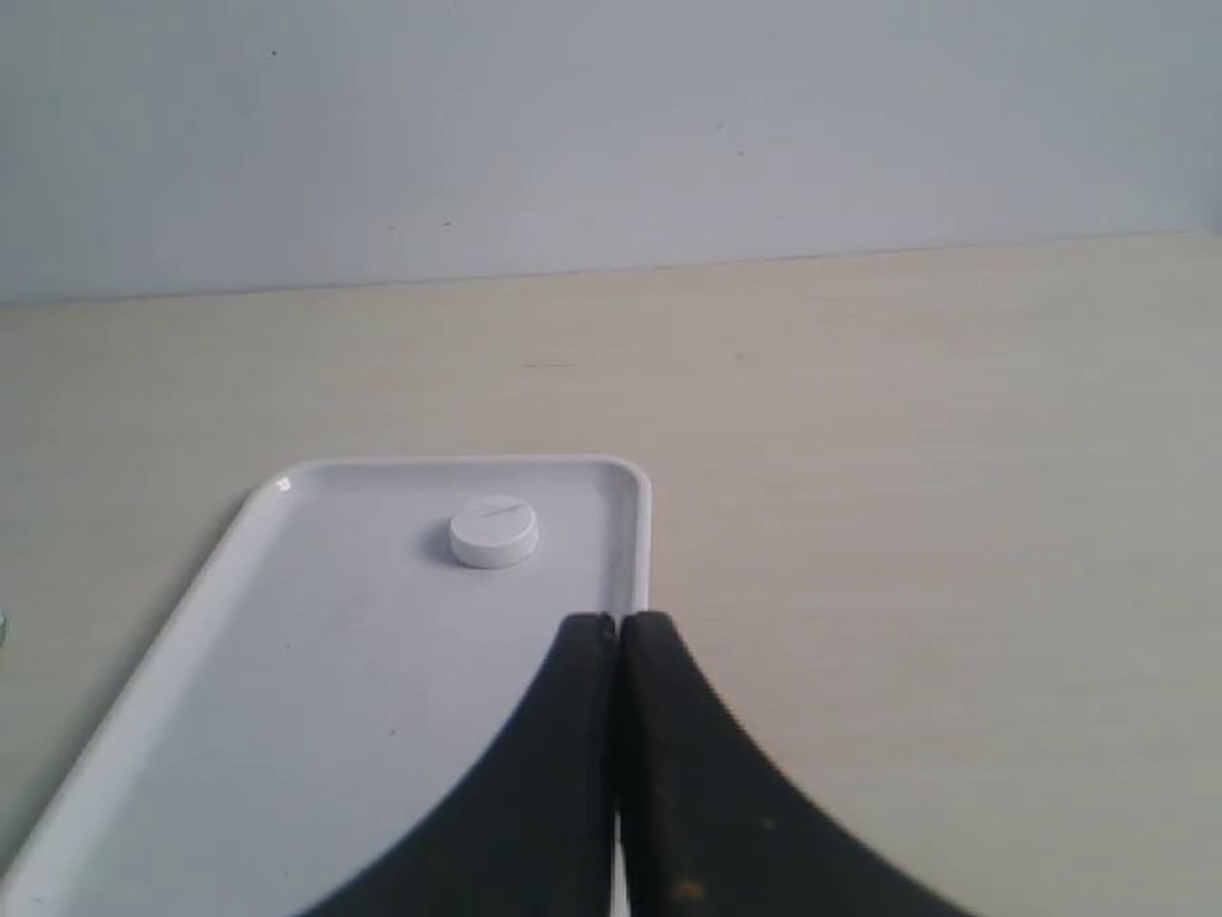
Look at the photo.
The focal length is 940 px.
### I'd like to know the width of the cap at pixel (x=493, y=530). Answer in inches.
1.6

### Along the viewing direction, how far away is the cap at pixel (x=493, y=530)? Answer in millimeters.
421

